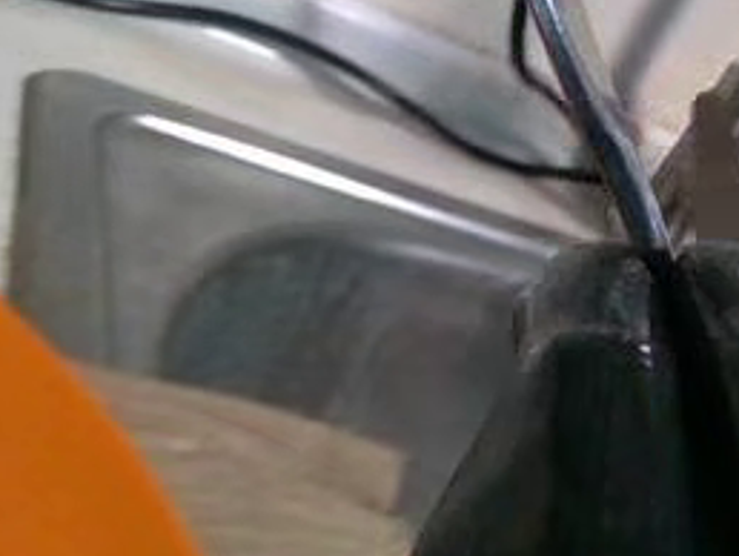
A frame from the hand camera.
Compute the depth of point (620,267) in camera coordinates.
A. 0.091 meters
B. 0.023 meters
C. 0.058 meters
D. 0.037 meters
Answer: A
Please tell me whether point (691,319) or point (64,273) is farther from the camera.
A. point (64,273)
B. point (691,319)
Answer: A
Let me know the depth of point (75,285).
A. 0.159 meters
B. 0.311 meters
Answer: B
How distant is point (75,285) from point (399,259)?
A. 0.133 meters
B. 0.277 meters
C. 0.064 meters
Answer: A
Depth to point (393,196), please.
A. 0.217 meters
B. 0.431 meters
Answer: B
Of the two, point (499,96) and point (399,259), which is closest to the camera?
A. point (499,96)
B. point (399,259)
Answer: B
